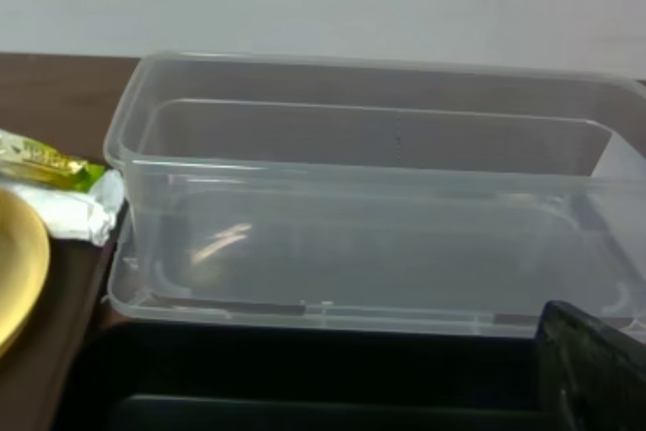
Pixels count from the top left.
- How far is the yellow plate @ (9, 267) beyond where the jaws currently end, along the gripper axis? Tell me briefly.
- Looks like 18.3 cm.
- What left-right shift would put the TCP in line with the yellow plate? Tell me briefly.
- 13.2 cm left, approximately.
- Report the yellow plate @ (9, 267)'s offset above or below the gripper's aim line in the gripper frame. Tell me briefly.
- Shift 12.2 cm down.
